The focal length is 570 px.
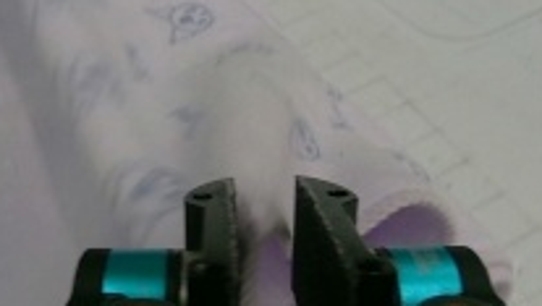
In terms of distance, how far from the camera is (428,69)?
283mm

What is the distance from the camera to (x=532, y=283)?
0.697 ft

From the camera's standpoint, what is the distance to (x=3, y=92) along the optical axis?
285mm

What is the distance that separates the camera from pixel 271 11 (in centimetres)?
31.5

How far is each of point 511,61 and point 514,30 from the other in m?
0.022

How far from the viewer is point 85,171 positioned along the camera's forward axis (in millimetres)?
251

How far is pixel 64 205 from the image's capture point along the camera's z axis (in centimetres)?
23.9

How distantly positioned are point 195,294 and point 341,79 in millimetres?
215

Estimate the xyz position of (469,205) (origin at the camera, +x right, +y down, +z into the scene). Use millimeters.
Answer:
(78, 21, 235)

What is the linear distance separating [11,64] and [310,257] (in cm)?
25.9

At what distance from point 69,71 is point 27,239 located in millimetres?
72

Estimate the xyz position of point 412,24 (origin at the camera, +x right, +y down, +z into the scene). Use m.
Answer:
(0.070, -0.064, 0.304)

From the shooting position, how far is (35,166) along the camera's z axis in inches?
9.97

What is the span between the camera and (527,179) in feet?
0.794

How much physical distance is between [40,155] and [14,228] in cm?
4.0

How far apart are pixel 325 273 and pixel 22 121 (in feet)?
0.754

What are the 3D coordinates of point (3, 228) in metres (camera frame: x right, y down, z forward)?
(-0.115, 0.032, 0.232)

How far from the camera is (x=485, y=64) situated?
0.284 meters
